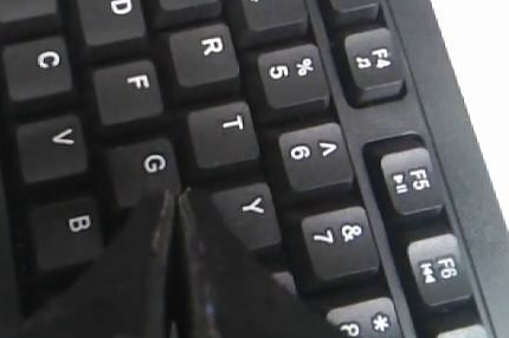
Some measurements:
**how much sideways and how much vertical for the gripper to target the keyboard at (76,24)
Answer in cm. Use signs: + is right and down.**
[-2.3, -4.3]

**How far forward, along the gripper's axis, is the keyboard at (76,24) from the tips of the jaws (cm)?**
3.2

